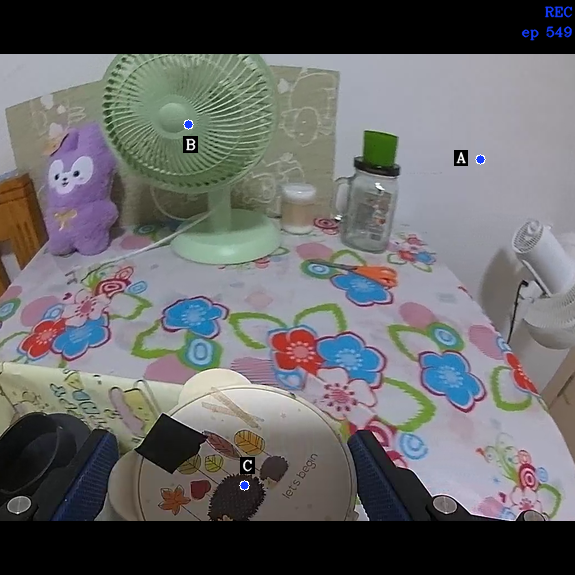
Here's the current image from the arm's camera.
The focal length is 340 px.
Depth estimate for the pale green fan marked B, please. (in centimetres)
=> about 33.0 centimetres
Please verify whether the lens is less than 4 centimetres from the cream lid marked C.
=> no
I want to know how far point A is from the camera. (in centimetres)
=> about 61.1 centimetres
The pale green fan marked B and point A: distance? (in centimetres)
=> about 59.5 centimetres
